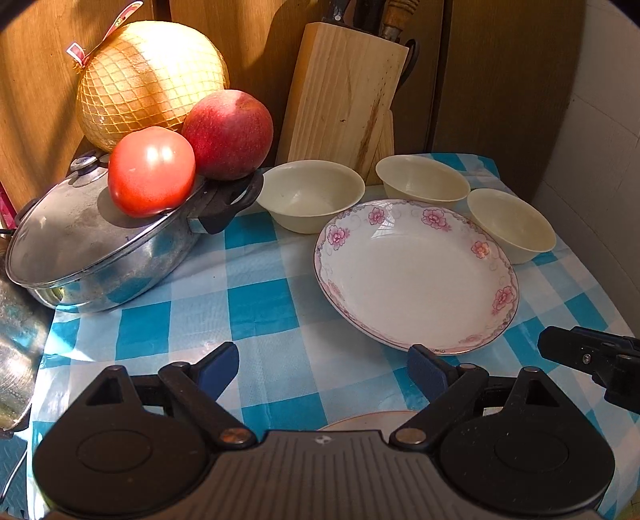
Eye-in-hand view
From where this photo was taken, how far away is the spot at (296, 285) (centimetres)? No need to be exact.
26 centimetres.
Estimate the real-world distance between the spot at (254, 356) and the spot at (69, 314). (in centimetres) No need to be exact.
22 centimetres.
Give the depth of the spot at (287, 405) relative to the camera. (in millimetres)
189 millimetres.
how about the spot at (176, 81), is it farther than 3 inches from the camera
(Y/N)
Y.
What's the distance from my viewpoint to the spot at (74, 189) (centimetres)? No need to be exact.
21 centimetres.
